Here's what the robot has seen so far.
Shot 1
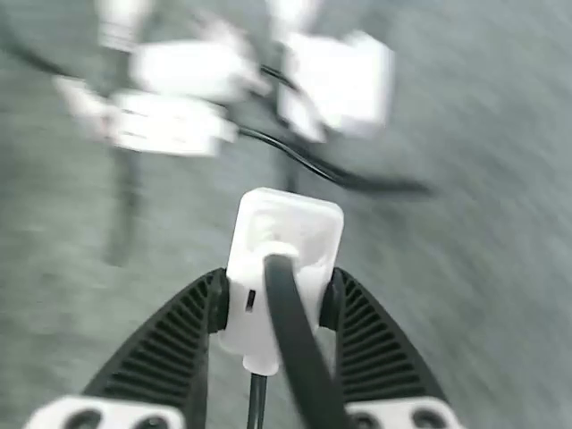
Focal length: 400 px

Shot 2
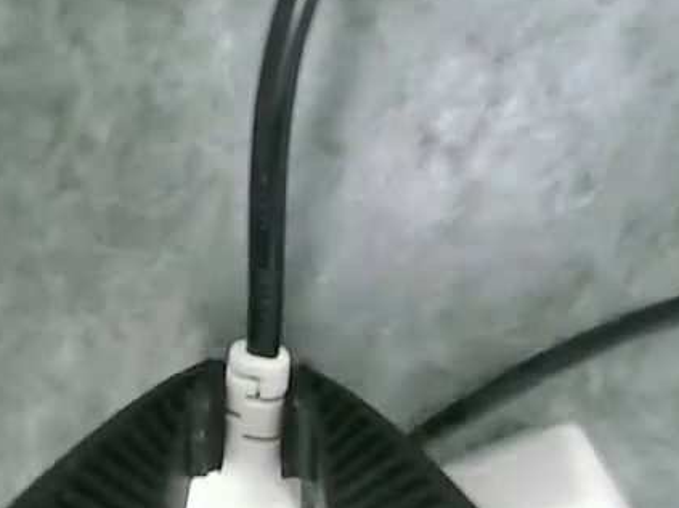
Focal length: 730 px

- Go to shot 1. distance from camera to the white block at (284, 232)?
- about 120 millimetres
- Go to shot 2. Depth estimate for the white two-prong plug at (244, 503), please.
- about 126 millimetres
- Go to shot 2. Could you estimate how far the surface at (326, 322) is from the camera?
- about 126 millimetres
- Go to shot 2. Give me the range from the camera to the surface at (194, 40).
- about 103 millimetres
